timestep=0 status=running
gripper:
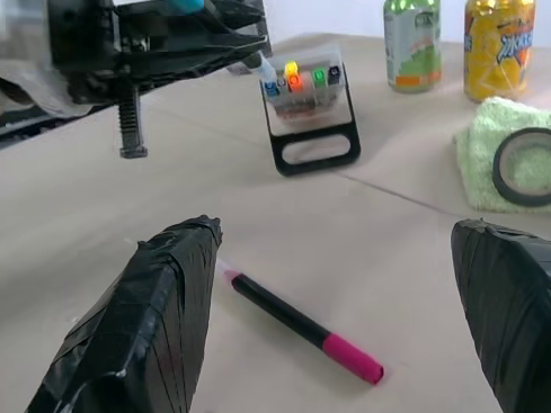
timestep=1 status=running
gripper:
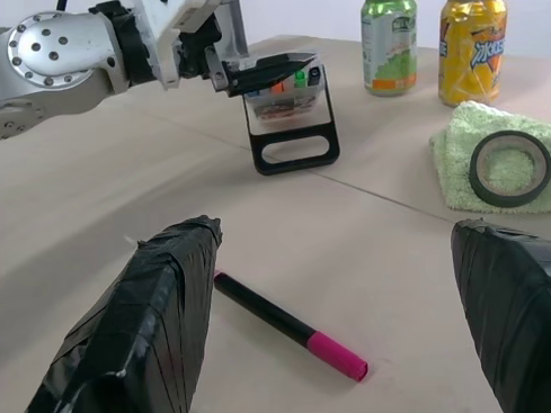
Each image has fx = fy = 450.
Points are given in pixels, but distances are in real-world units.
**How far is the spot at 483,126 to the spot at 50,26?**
31.8 cm

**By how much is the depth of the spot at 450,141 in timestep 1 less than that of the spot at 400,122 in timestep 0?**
10.9 cm

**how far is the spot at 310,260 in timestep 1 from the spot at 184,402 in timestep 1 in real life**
22.5 cm

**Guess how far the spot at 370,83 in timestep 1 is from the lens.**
51.9 cm

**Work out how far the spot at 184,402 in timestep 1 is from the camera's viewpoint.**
7.5 cm

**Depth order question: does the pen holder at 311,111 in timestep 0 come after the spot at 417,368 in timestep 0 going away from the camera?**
yep

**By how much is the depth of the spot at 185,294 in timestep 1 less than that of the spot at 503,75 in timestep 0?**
34.4 cm

